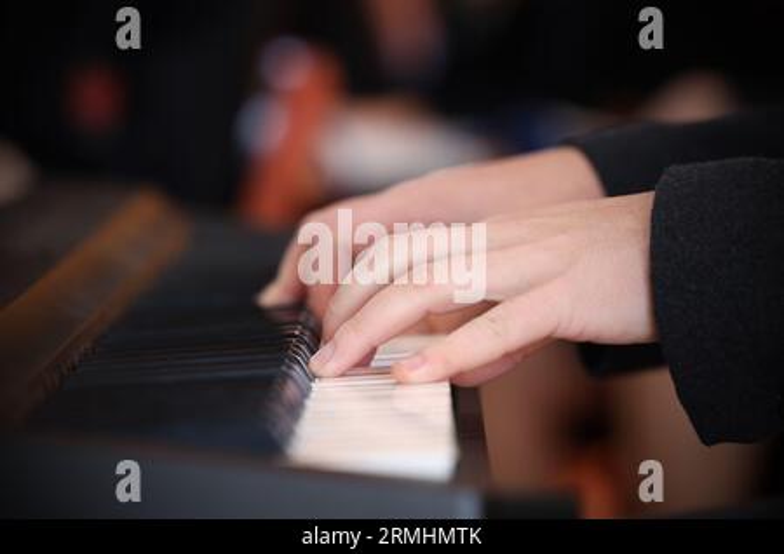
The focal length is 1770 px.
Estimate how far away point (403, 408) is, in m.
0.580
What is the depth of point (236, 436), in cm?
54.9
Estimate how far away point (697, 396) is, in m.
0.611
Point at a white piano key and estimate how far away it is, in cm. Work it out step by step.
Location: (378, 422)
Opposite edges: (297, 425), (453, 420)
Size in the image = sqrt((453 - 297)^2 + (425 - 420)^2) = 156 px
Physical size: about 5.0 cm
Distance from the camera = focal length * physical size / size in the image = 1770 * 5.0 / 156 = 56.7 cm
